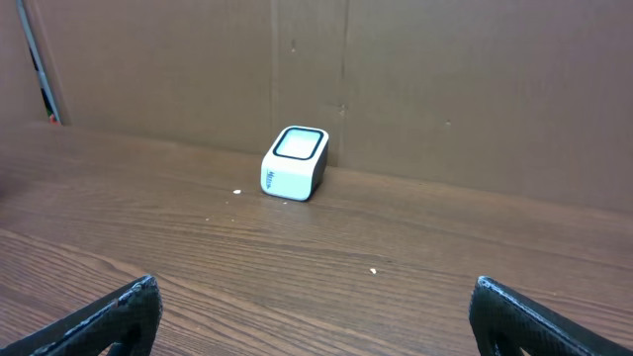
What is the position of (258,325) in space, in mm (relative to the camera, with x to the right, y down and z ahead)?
(-53, 144, 307)

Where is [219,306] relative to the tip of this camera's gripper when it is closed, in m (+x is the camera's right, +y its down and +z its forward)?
(-0.096, 0.098, 0.232)

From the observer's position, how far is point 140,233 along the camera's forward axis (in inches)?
17.13

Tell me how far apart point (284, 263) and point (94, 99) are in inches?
30.20

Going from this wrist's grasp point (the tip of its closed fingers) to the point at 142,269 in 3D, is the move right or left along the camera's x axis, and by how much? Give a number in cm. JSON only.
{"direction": "left", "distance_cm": 19.9}

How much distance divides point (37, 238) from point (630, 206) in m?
0.884

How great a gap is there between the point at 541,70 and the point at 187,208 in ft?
1.923

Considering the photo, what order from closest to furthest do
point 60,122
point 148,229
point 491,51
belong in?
1. point 148,229
2. point 491,51
3. point 60,122

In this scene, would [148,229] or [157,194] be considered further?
[157,194]

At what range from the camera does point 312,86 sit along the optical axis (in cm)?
62.1

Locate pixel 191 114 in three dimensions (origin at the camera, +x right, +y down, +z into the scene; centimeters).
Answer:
(-28.4, -14.5, 74.4)

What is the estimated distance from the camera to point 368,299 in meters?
0.340

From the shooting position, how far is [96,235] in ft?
1.404

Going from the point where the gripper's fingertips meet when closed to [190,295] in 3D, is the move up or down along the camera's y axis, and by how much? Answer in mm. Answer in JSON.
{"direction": "down", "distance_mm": 91}

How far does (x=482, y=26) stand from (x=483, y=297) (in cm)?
52.7

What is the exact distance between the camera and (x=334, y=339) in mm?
295

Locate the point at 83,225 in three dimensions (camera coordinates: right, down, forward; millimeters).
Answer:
(-324, 70, 448)

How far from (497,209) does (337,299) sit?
34.0 centimetres

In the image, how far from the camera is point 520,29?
0.476 m

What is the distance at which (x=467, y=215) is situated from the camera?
1.650 feet

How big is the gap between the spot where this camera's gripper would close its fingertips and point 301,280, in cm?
28.2

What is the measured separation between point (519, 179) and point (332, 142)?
0.343 m

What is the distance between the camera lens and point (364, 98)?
59.6 centimetres

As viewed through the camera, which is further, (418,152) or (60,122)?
(60,122)

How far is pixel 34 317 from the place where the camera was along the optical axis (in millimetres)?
307

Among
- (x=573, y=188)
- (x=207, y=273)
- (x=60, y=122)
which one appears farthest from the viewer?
(x=60, y=122)

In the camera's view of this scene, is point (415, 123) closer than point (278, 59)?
Yes
